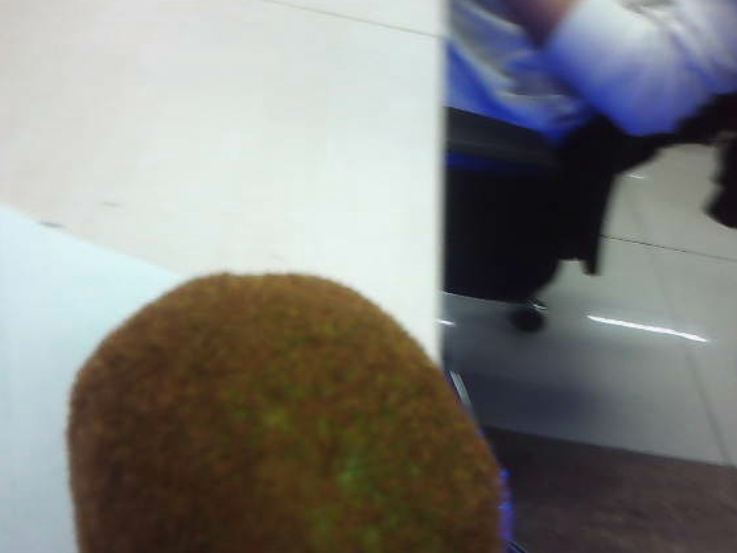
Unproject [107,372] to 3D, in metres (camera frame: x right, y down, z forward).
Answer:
(-0.035, 0.013, 0.080)

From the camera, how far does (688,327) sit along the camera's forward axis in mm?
1359

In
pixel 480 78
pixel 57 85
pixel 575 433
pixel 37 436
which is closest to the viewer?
pixel 37 436

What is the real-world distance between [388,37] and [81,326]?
0.895ft

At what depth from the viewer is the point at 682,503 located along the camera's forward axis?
105.4cm

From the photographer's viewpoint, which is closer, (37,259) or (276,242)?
(37,259)

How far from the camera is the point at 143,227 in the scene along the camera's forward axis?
0.749 feet

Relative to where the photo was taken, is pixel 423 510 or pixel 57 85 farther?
pixel 57 85

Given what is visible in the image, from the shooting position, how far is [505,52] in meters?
0.674

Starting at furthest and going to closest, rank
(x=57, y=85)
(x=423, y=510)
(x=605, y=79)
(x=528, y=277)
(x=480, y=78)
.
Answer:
1. (x=528, y=277)
2. (x=480, y=78)
3. (x=605, y=79)
4. (x=57, y=85)
5. (x=423, y=510)

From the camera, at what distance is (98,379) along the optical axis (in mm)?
80

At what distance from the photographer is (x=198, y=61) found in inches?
12.49

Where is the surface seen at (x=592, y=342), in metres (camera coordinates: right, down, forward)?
(0.470, 0.139, 1.274)

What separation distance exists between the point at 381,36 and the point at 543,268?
47.5 cm

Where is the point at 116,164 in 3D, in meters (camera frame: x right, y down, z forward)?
(-0.106, -0.047, 0.250)

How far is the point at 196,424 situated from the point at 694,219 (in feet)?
6.034

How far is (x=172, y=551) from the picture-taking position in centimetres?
6.6

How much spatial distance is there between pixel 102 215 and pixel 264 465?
19.0cm

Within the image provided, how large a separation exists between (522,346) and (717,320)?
0.516 meters

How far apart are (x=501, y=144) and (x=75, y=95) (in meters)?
0.384

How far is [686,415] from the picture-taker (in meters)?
1.190

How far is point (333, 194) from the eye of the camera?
264mm
